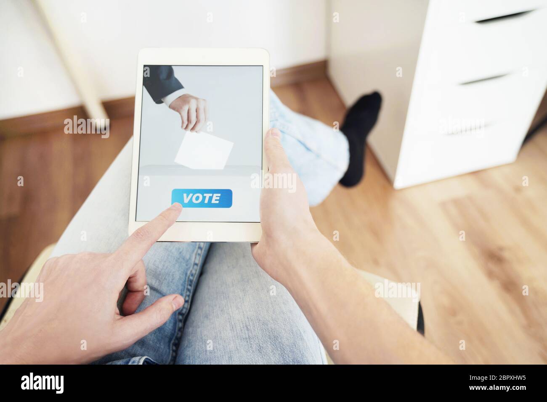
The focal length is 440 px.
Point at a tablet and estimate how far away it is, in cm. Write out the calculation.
Position in the image: (200, 141)
Opposite edges: (199, 240), (202, 49)
Apparent size = sqrt((202 - 199)^2 + (240 - 49)^2) = 191 px
Real size ≈ 19.5 cm
Depth = focal length * real size / apparent size = 440 * 19.5 / 191 = 44.9 cm
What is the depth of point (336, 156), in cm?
58.3
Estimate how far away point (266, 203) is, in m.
0.404
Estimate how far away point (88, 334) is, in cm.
33.7
